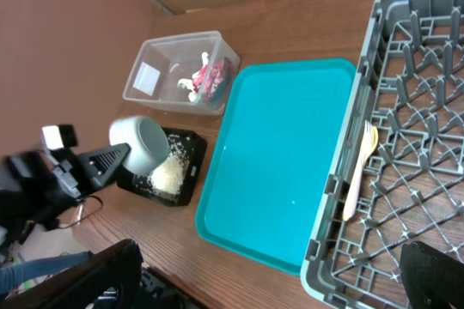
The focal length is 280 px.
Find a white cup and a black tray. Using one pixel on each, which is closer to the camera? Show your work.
White cup: at (137, 131), depth ≈ 49.3 cm
Black tray: at (132, 183), depth ≈ 75.4 cm
Depths: 49.3 < 75.4
Answer: white cup
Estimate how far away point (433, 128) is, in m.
0.392
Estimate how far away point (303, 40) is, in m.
0.628
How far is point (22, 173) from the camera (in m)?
0.456
